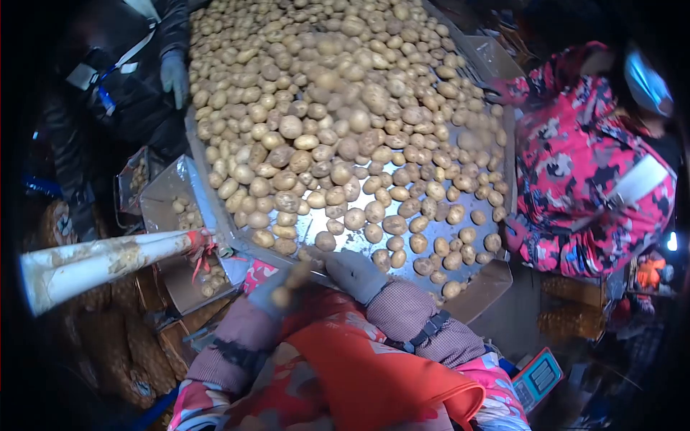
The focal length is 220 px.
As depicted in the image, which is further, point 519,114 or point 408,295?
point 519,114

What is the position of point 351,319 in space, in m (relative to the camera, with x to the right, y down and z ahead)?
(-0.016, 0.192, 0.377)

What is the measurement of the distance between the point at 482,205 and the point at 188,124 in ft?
2.99

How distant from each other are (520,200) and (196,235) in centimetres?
83.3

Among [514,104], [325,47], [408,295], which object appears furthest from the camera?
[514,104]

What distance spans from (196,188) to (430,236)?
0.66 meters

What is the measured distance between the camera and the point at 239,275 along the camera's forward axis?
0.50 metres

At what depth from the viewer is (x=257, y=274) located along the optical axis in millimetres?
504

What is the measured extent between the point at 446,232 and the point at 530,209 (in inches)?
11.15

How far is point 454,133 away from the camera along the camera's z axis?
61.3 centimetres

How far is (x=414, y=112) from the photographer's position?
1.644 ft

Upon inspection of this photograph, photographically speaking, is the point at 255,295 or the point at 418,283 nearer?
the point at 255,295

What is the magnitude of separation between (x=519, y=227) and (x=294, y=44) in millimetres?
802

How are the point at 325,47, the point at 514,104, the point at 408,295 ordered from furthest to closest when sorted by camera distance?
the point at 514,104 → the point at 325,47 → the point at 408,295

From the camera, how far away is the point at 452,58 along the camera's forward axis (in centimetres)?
57.2

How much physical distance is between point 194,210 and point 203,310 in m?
0.55

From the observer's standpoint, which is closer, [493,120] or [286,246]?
[286,246]

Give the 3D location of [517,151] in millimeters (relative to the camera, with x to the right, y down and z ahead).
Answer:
(511, -207, 558)

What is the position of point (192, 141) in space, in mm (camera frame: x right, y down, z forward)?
(-455, -201, 449)

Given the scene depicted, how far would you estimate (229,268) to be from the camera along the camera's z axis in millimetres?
479

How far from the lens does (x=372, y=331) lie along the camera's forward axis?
36.0 cm

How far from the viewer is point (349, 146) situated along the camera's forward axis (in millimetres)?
459

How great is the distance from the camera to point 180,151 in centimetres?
70.5
